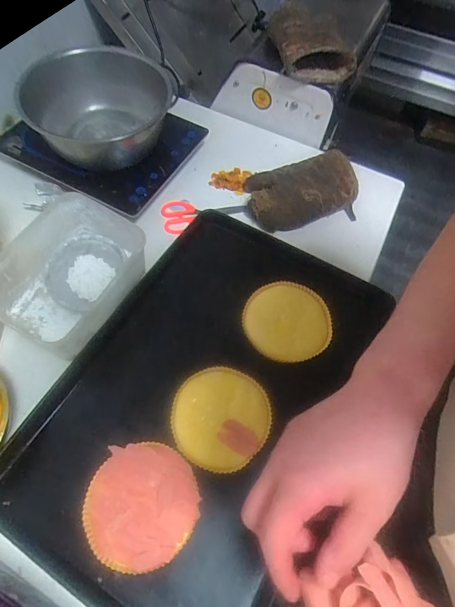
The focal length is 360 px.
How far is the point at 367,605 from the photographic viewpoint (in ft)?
0.837

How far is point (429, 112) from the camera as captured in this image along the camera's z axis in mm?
2075

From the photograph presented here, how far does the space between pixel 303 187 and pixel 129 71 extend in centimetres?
40.2

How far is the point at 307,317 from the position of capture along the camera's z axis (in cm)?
60.8

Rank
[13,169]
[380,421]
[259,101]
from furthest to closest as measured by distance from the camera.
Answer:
[259,101] > [13,169] > [380,421]

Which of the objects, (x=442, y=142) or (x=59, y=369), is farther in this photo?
(x=442, y=142)

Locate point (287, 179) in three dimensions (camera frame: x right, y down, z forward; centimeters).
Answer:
(12.3, -25.3, 73.2)

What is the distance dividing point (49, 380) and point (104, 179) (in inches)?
15.05

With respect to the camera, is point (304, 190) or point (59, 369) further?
point (304, 190)

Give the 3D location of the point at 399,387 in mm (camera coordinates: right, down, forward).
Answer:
(125, 61, 263)

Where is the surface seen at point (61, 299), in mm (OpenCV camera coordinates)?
(-274, -6, 596)

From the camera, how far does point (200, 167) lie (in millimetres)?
802

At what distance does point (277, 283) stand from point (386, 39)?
157.8 centimetres

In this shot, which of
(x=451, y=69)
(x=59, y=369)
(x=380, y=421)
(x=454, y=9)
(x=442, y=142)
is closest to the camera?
(x=380, y=421)

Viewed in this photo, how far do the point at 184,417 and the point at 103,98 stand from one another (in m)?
0.660

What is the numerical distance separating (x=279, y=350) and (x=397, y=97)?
6.651 feet

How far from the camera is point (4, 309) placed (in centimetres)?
57.2

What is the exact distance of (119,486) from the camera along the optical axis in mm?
487

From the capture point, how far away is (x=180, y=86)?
86.4 cm

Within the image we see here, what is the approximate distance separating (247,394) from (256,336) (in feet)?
0.312

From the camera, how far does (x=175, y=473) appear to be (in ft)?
1.628

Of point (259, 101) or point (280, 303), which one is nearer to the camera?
point (280, 303)

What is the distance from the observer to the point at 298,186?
731 mm
